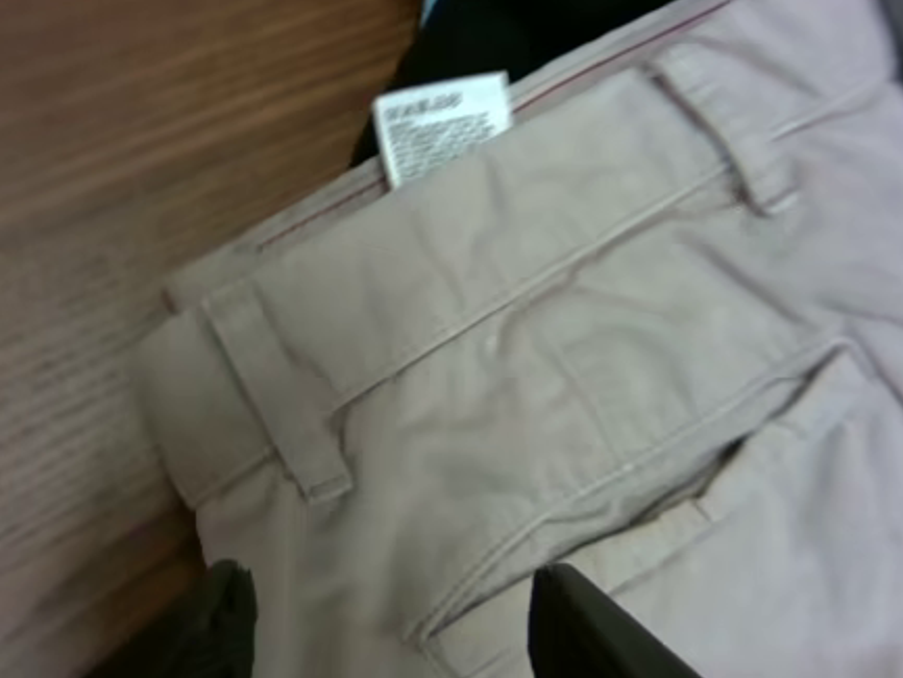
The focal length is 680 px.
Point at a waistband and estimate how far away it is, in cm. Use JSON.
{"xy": [315, 324], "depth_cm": 16.7}
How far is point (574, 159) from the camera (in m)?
0.177
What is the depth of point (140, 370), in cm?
18.9
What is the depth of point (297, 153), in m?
0.215
